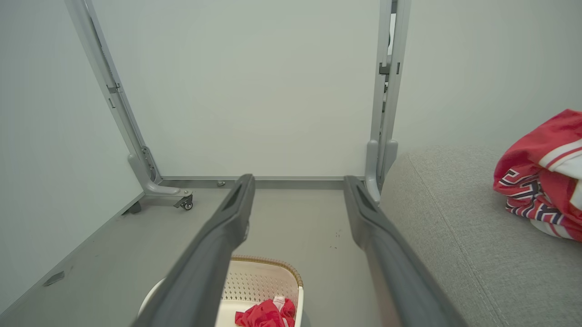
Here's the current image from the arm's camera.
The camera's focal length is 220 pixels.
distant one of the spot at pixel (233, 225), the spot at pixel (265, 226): the spot at pixel (265, 226)
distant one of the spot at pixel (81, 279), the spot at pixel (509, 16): the spot at pixel (81, 279)
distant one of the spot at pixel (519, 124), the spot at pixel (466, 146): the spot at pixel (519, 124)
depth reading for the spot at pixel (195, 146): 0.94 m
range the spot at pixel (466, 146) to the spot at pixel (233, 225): 0.55 m
